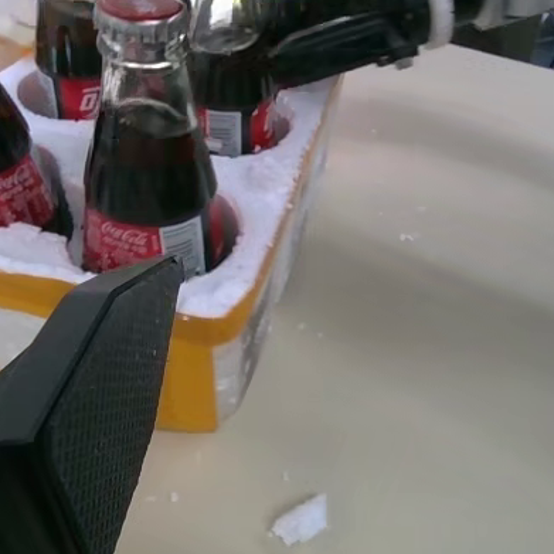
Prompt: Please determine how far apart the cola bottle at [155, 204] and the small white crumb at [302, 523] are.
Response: 147 millimetres

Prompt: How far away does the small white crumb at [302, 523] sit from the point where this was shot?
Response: 235 millimetres

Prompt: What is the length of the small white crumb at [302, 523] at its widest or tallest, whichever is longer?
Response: 22 millimetres

